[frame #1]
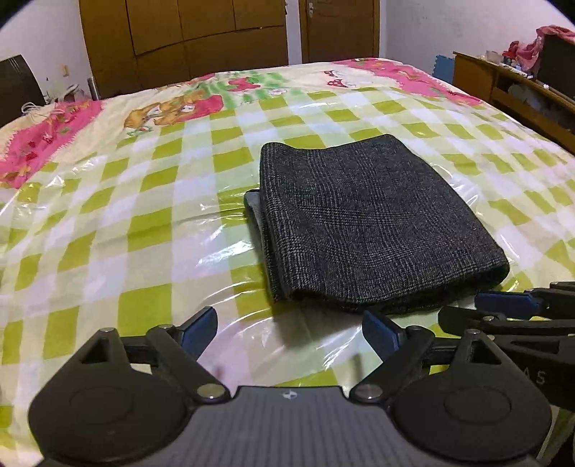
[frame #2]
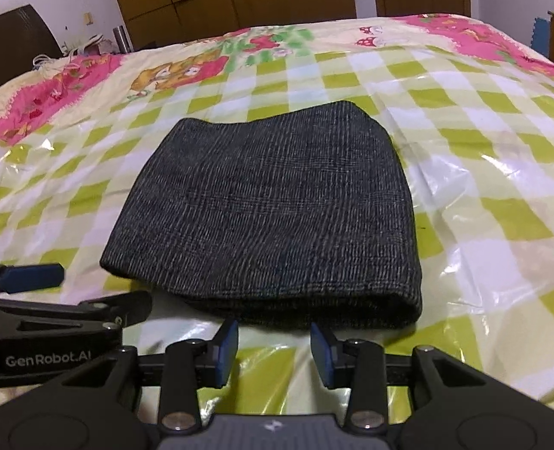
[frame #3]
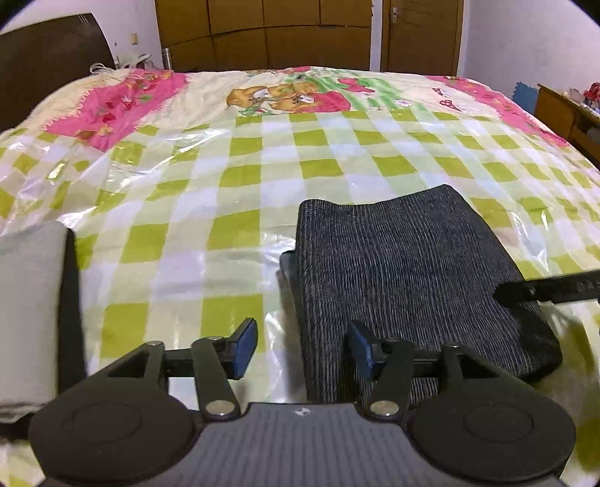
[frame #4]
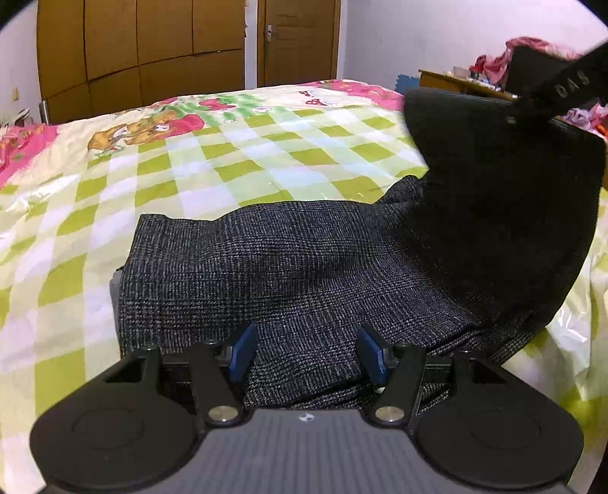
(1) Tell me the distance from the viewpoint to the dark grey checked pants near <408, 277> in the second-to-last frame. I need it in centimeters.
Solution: About 20.2 cm
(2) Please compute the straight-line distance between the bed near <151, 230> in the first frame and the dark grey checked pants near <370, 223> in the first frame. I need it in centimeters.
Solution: About 22.9 cm
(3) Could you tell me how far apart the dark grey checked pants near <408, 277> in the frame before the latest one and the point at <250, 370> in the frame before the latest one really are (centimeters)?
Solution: About 13.9 cm
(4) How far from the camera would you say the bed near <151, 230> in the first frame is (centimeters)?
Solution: About 26.9 cm
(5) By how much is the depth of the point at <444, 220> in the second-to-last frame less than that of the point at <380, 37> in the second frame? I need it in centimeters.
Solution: 38.8 cm
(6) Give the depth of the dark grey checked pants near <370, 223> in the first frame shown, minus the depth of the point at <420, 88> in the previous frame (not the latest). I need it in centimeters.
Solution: -48.1 cm
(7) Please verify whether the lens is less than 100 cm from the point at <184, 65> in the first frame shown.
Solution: Nope
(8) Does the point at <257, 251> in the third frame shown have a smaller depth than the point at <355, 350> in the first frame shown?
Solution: Nope
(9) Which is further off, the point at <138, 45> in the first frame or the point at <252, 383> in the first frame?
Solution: The point at <138, 45> in the first frame
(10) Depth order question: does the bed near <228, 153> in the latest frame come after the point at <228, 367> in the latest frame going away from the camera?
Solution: Yep
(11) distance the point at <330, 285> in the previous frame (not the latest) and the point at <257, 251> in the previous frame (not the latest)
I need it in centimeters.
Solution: About 10.4 cm
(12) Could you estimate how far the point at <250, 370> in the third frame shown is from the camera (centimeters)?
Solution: About 19.6 cm
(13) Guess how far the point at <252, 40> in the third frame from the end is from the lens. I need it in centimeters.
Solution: About 80.9 cm
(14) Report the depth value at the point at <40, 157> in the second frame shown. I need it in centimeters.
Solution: About 52.2 cm
